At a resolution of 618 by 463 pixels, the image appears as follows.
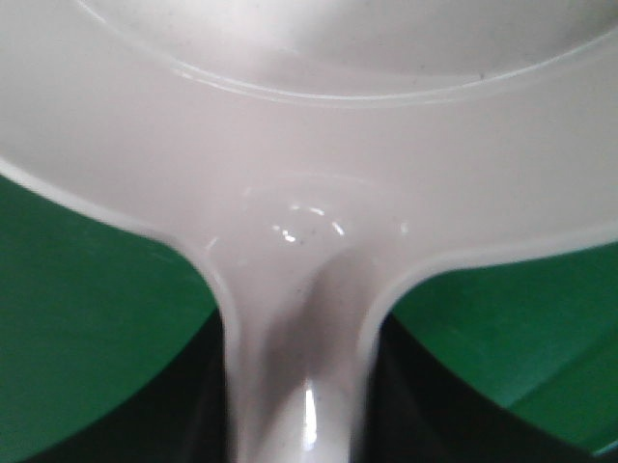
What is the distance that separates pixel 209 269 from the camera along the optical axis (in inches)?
4.60

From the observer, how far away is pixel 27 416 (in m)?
0.24

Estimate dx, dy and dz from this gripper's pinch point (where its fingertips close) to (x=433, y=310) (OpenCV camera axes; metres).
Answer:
(0.050, 0.006, 0.053)

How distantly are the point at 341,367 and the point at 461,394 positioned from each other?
20 millimetres

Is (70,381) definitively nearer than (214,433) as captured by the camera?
No

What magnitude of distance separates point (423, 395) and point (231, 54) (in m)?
0.09

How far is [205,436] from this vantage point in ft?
0.21

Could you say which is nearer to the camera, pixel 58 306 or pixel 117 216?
pixel 117 216

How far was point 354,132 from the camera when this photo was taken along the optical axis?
4.76 inches

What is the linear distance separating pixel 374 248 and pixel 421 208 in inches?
0.58

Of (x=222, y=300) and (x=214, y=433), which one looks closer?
(x=214, y=433)

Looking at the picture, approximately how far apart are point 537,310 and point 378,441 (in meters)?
0.13

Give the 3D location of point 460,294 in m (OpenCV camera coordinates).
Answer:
(0.058, 0.030, 0.169)

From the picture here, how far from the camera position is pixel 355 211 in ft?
0.38

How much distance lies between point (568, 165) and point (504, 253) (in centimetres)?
4.3

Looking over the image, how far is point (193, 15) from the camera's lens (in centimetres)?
11.5

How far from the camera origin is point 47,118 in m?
0.11

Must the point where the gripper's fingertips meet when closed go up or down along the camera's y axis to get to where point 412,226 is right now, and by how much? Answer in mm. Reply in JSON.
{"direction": "up", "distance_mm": 26}

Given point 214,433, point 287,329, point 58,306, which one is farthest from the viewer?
point 58,306

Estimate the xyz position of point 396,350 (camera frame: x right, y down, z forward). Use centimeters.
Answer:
(1.9, 2.6, 9.0)

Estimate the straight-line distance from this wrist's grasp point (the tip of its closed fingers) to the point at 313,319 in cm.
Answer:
2.0

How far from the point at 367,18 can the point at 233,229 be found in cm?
5.9

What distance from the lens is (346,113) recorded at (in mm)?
125

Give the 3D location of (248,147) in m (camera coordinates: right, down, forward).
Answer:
(-0.012, -0.016, 0.121)

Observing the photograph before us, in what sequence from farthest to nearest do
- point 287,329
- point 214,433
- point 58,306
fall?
point 58,306
point 287,329
point 214,433

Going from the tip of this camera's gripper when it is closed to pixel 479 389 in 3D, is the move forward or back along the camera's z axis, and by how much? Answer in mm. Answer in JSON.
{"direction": "forward", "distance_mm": 63}

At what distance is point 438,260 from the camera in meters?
0.13
